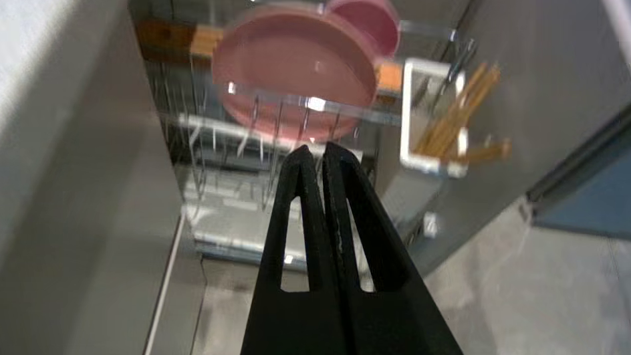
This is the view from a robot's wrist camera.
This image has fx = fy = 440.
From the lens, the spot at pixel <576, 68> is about 350 millimetres away.
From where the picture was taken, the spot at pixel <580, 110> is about 336 millimetres away.
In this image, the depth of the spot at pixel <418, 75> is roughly 479 millimetres.
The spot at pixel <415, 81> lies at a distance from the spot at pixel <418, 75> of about 8 millimetres.
